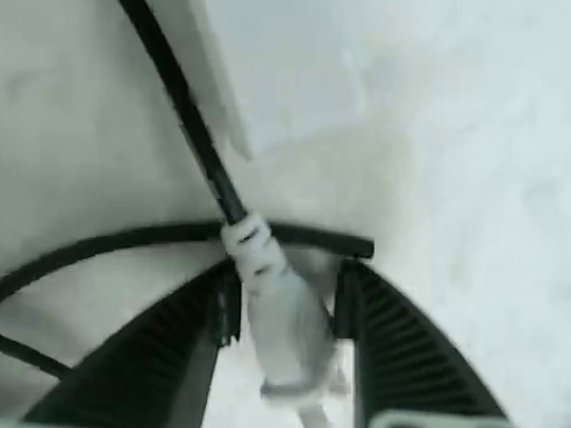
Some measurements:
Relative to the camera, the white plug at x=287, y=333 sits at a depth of 5 inches.
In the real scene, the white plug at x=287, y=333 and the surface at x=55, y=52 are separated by 3 inches, point to point.
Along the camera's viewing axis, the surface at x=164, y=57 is 4 inches out.
